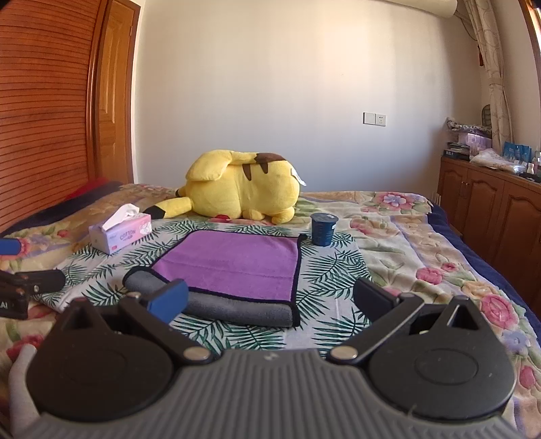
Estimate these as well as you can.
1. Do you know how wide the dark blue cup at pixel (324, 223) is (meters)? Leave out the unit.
0.052
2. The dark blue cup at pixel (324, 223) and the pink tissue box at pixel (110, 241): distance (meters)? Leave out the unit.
0.477
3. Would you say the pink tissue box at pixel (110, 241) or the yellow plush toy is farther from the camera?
yellow plush toy
